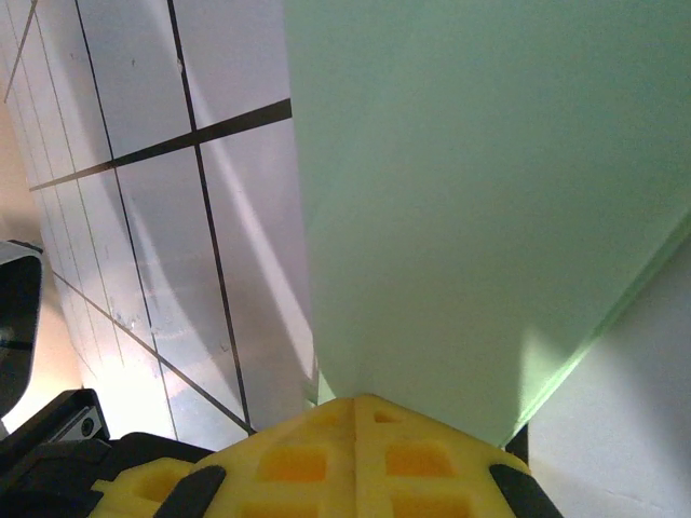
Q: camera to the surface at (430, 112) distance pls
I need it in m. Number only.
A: 0.06
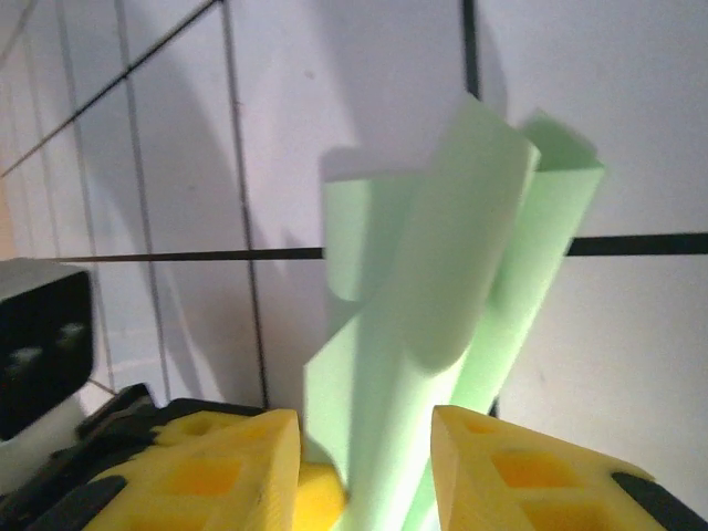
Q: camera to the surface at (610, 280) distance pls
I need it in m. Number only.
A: 0.09
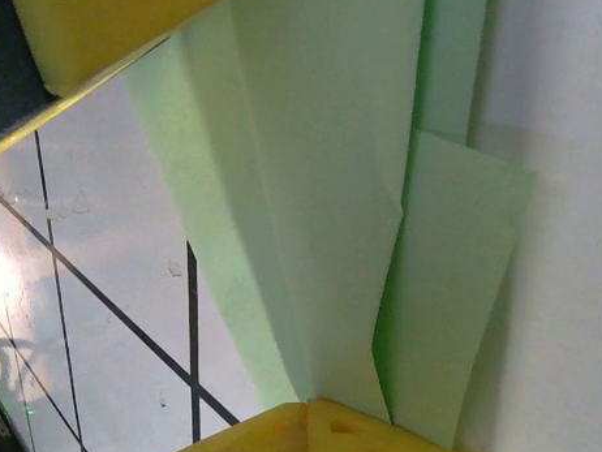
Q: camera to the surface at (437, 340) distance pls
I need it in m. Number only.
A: 0.07
